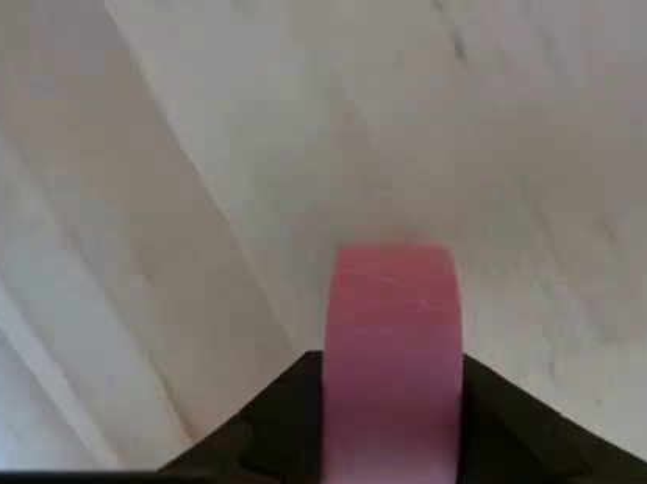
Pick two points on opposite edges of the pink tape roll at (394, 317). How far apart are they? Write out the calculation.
True span ≈ 2.3 cm
Edge pixels: (322, 384), (459, 389)
Span in the image = sqrt((459 - 322)^2 + (389 - 384)^2) = 137 px
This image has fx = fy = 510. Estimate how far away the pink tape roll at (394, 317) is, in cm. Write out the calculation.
Depth = focal length * true span / span in the image = 510 * 2.3 / 137 = 8.6 cm
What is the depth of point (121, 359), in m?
0.167
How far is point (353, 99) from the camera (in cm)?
12.6
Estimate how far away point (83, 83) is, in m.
0.135
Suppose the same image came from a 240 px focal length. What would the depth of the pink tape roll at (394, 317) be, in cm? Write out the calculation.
Depth = focal length * true span / span in the image = 240 * 2.3 / 137 = 4.0 cm
